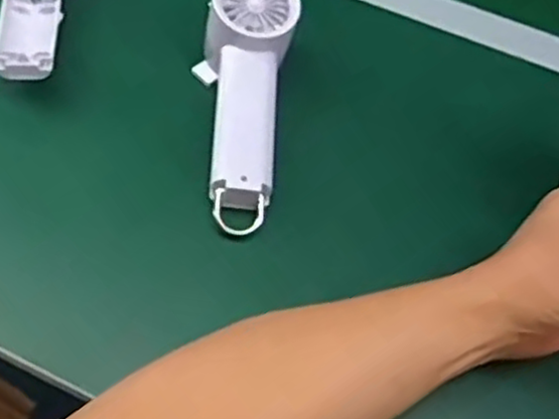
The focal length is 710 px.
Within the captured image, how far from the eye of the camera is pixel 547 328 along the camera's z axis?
15.34 inches

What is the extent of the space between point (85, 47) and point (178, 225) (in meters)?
0.16

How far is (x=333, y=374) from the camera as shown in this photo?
0.37 m

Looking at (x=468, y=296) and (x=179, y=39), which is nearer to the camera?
(x=468, y=296)

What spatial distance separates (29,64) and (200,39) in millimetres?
132

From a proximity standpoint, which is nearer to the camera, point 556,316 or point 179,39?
point 556,316

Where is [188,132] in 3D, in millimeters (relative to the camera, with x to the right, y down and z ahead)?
(-72, -61, 564)

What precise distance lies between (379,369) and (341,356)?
2.1 centimetres

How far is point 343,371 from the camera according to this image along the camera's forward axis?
373 mm

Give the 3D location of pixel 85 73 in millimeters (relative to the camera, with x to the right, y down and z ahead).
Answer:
(-151, -106, 553)

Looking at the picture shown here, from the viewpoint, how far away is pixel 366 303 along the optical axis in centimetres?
38.9

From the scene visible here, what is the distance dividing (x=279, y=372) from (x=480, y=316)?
11.5cm

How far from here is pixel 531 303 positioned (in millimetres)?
383

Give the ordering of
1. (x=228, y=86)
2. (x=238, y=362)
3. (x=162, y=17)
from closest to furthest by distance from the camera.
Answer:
(x=238, y=362), (x=228, y=86), (x=162, y=17)

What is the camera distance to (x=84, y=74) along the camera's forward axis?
553mm

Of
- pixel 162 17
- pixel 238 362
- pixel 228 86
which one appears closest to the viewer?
pixel 238 362

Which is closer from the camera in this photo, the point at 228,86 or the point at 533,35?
the point at 228,86

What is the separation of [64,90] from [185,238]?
151 millimetres

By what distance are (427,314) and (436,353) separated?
0.02 meters

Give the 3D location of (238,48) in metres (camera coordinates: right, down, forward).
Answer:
(-0.030, -0.115, 0.517)

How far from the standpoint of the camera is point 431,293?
38.9cm

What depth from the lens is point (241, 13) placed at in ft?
1.71

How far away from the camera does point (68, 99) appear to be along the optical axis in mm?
555
